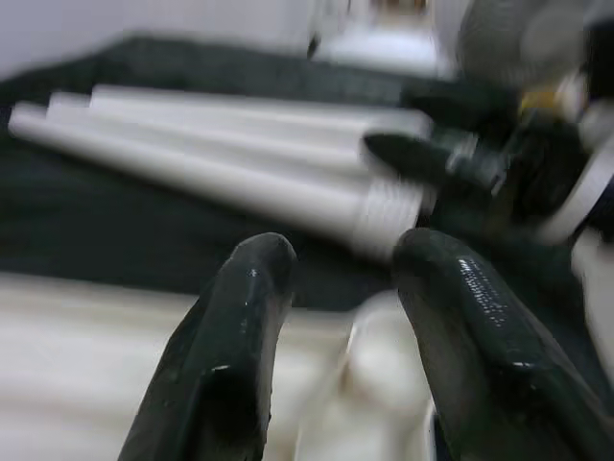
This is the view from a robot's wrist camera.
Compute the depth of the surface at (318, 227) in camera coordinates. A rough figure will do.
The surface at (318, 227) sits about 10 in away.
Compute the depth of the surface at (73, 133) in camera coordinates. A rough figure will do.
The surface at (73, 133) sits about 14 in away.
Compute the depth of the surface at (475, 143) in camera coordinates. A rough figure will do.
The surface at (475, 143) sits about 8 in away.
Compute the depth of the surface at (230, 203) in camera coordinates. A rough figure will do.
The surface at (230, 203) sits about 12 in away.
